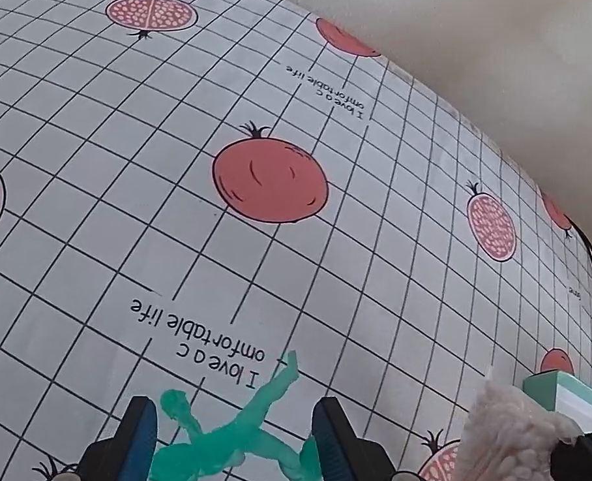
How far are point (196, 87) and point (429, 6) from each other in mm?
281

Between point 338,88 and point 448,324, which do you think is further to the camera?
point 338,88

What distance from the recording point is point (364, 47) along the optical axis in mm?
357

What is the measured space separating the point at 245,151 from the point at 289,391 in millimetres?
139

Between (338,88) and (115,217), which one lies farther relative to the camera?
(338,88)

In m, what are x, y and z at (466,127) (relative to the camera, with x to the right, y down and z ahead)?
(0.174, -0.117, 0.369)

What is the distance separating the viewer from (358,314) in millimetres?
217

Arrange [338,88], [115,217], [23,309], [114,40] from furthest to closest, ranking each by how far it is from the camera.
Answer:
[338,88] → [114,40] → [115,217] → [23,309]

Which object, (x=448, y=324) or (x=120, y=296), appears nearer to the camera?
(x=120, y=296)

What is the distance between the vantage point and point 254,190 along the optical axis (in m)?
0.225

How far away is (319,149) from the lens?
262mm

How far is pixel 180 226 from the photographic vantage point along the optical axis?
0.197 meters

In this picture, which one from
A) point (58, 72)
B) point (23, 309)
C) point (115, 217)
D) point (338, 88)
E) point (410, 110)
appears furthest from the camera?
point (410, 110)

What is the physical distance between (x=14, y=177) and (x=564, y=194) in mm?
575

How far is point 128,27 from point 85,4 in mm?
52

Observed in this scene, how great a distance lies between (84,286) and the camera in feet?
0.535

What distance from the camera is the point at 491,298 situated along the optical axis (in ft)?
0.906

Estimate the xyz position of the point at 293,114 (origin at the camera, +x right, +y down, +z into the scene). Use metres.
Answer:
(0.000, -0.087, 0.268)

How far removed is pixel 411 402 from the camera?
0.208 m

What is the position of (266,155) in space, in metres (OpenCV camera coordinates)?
(-0.017, -0.052, 0.241)

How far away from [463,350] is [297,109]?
0.196 metres

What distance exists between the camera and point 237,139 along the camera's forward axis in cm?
23.8

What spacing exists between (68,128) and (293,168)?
5.32 inches
